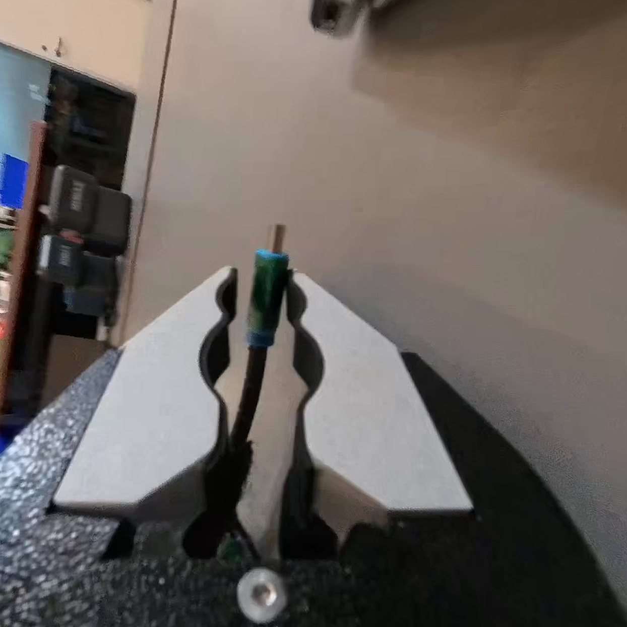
| depth at the point at <124, 146> (centimeters) | 366.2 |
| depth diff the point at <10, 414> - the point at <164, 505> (centimeters) | 133.0 |
| distance between the point at <195, 34> and the point at <408, 52> (centimeters) | 30.7 |
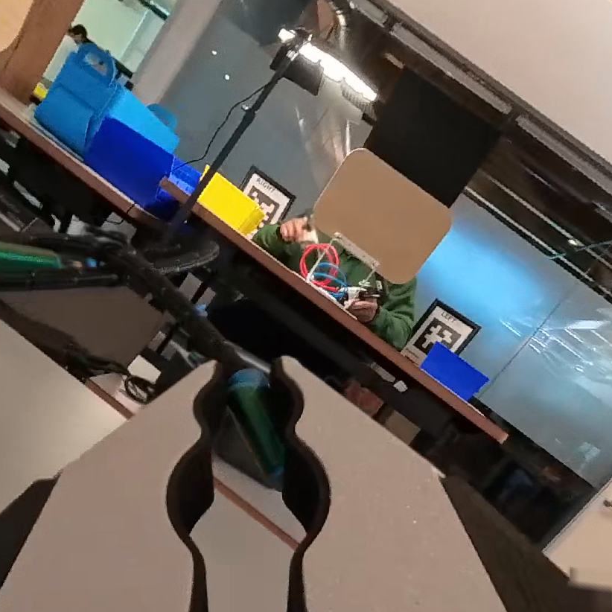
| depth at the point at <381, 602> (centimeters) | 7.0 |
| depth diff the point at <482, 131> - the point at <100, 526> (centimeters) | 149.4 |
| distance between the point at <18, 517> and the point at <100, 526> (centimeters) | 1.3 |
